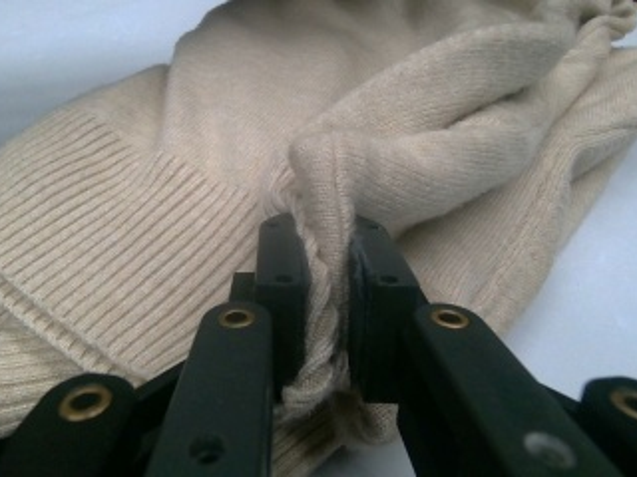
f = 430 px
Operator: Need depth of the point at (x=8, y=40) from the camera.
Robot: approx. 28.5 centimetres
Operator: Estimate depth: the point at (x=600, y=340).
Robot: approx. 16.0 centimetres
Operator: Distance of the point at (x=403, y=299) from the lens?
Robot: approx. 8.0 centimetres
